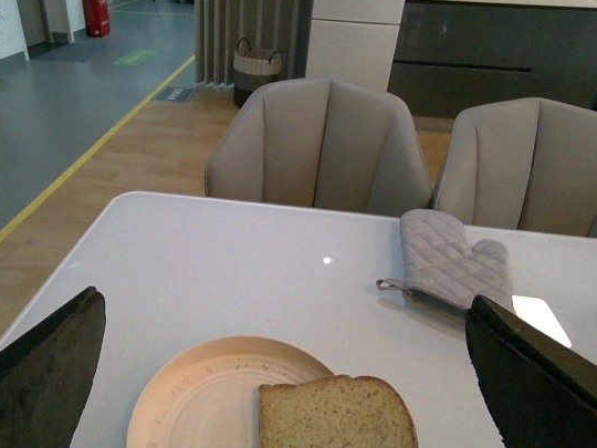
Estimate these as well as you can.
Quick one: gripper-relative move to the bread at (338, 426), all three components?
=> 0.079 m to the right, 0.299 m down, 0.171 m forward
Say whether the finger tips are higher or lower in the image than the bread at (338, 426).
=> higher
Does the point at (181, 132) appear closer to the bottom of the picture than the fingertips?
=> no
